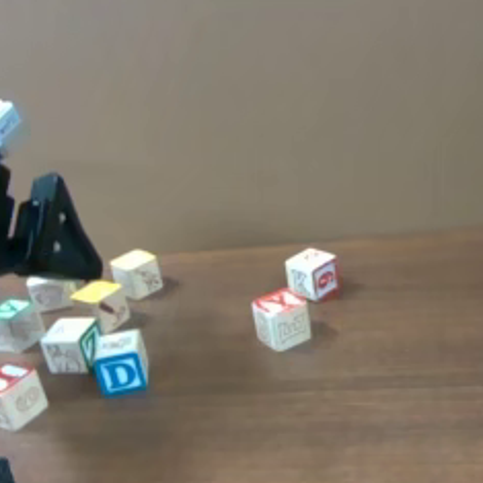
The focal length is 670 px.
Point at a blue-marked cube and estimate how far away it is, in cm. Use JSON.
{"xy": [122, 352], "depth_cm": 43.7}
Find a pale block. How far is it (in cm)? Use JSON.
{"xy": [7, 391], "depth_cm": 41.3}
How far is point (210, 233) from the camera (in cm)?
64.3
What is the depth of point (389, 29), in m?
0.554
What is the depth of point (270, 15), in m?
0.553
